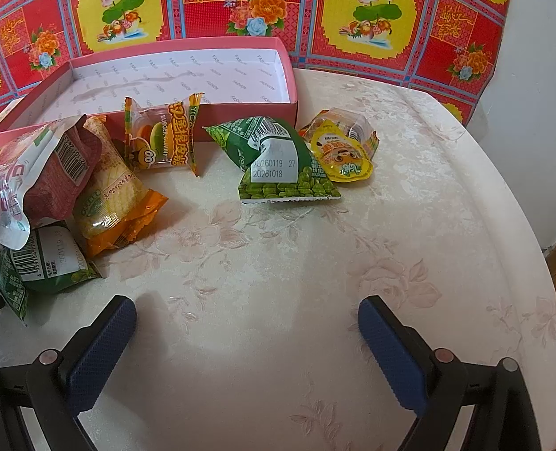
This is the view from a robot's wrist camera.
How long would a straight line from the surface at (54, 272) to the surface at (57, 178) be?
4.4 cm

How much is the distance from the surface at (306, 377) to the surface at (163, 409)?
6.0 cm

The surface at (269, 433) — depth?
8.4 cm

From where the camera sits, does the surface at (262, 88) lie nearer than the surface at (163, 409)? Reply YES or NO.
NO

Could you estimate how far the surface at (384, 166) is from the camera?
18.2 cm

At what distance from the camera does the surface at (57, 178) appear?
8.8 cm

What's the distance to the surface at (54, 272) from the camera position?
9.3 cm

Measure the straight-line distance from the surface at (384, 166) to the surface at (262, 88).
13.5 cm

